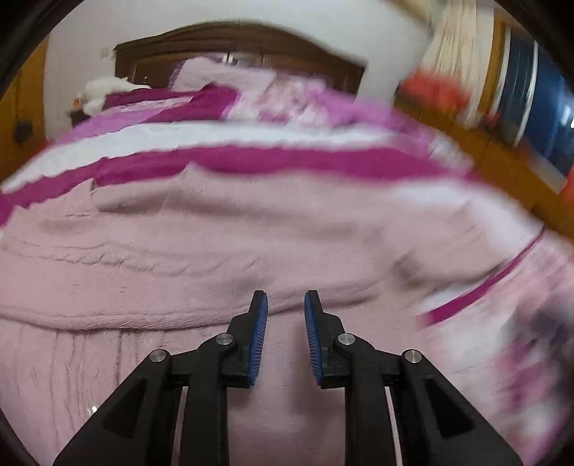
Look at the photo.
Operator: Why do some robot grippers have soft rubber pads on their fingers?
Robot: The pads add grip and help keep delicate objects from being damaged.
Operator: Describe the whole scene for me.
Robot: The view is of a bed with a dark wooden headboard, covered in pale pink, white and purple fabrics. A large piece of pale pink cloth lies rumpled across it, with the two dark fingers of a gripper in front. The right side of the picture is blurry, and there seem to be light curtains in the background.
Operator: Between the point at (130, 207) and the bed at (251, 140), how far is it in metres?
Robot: about 0.276 m
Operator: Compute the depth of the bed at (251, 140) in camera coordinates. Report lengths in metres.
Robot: about 0.382 m
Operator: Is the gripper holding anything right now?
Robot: No, its two dark fingers are apart with nothing gripped between them.
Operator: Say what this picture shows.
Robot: A gripper with two dark fingers is over a bed where pale pink fabric is spread out.
